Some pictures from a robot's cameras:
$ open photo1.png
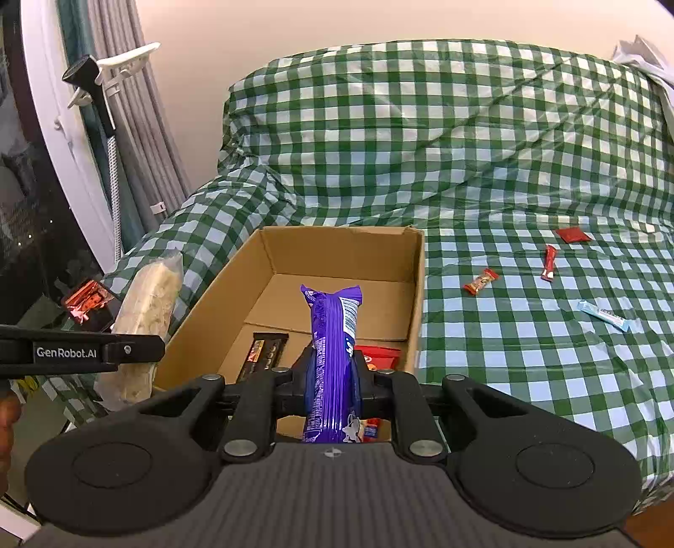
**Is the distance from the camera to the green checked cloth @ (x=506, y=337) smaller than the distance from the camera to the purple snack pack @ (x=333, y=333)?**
no

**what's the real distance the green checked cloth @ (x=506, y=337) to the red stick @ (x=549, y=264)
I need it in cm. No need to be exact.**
roughly 21 cm

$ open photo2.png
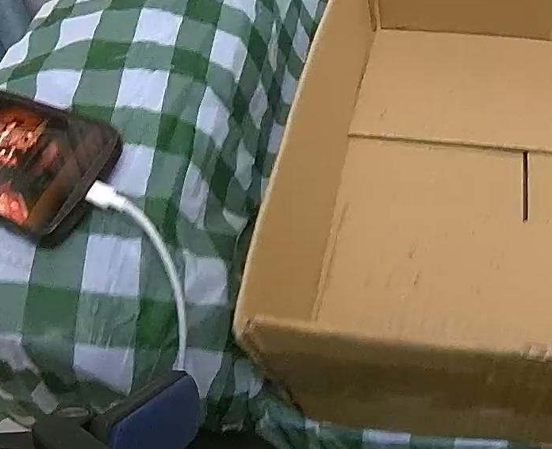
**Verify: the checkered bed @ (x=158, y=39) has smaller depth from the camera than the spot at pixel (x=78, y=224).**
no

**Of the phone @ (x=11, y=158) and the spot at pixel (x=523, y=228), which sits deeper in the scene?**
the spot at pixel (x=523, y=228)

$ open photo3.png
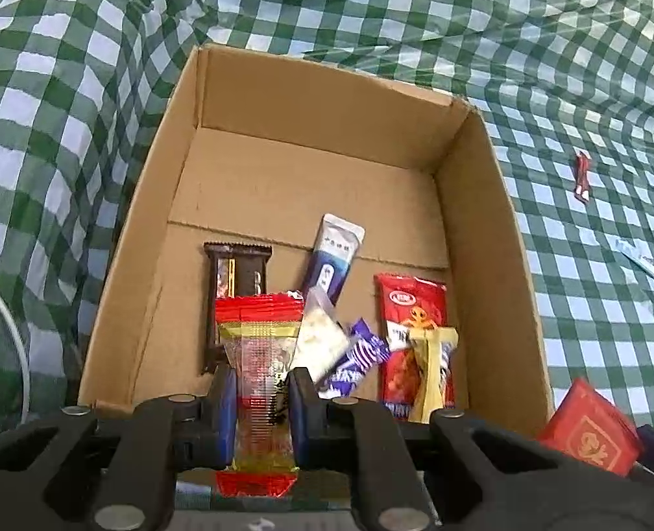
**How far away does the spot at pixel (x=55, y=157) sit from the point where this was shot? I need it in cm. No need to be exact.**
roughly 30 cm

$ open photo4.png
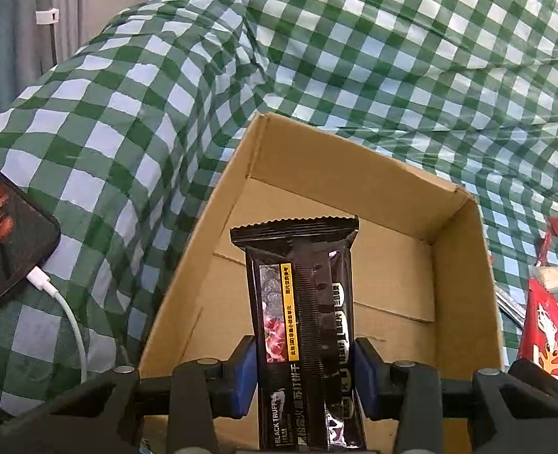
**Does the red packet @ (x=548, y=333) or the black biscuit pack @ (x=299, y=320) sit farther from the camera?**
the red packet

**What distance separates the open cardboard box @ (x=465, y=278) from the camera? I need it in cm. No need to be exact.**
roughly 39 cm

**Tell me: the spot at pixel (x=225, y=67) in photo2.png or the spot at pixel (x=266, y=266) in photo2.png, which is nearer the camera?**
the spot at pixel (x=266, y=266) in photo2.png

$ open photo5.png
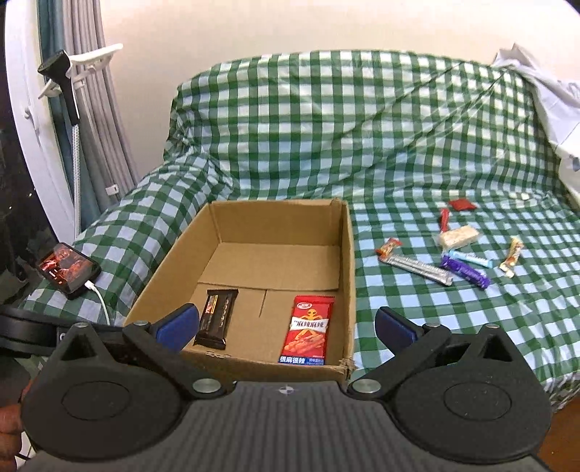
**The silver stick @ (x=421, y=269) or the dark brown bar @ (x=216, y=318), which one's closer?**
the dark brown bar

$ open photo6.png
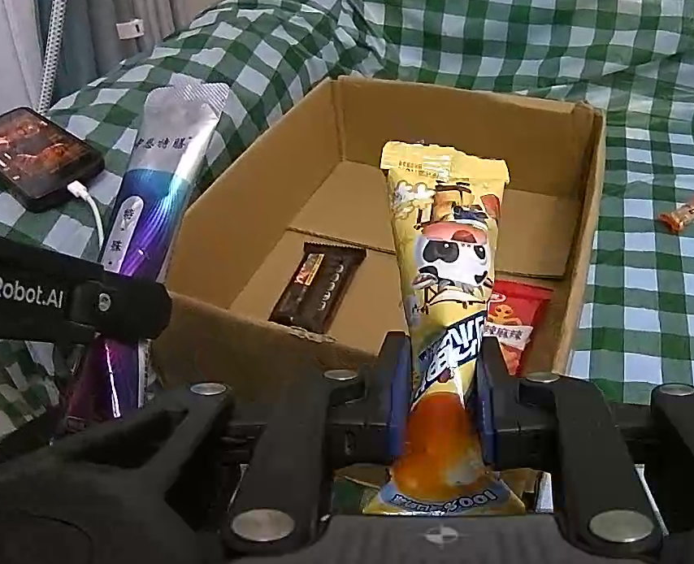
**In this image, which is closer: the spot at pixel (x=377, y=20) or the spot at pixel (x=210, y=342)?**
the spot at pixel (x=210, y=342)

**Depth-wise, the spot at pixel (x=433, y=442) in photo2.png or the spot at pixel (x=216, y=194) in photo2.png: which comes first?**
the spot at pixel (x=433, y=442) in photo2.png

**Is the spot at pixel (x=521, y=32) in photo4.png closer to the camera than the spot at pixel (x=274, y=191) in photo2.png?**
no

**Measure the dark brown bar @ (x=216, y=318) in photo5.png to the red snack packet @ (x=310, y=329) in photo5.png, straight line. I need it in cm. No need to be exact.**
roughly 15 cm

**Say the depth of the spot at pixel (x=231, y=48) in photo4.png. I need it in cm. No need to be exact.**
roughly 55 cm

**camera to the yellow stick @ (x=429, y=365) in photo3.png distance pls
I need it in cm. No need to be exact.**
roughly 35 cm

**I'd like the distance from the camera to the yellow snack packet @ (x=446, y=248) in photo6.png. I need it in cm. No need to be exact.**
roughly 15 cm

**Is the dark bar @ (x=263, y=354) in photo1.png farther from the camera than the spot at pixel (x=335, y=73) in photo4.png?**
no

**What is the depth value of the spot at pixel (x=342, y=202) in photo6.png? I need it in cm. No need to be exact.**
roughly 61 cm

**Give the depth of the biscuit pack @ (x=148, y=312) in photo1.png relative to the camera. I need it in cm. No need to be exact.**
roughly 20 cm

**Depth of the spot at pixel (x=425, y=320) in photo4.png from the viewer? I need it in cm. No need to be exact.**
roughly 41 cm

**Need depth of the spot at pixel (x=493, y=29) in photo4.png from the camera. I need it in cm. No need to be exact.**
roughly 56 cm

